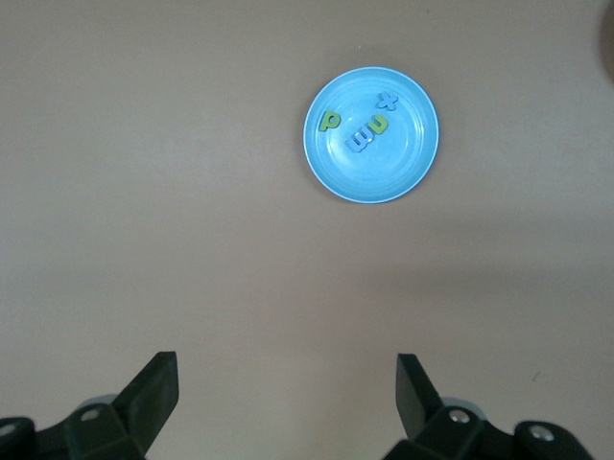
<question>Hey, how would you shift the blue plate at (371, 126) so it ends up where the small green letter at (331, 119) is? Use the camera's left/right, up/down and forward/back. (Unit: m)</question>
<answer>0.062 meters left; 0.013 meters up; 0.003 meters forward</answer>
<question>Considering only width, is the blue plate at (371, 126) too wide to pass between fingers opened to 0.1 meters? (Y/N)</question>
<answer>Y</answer>
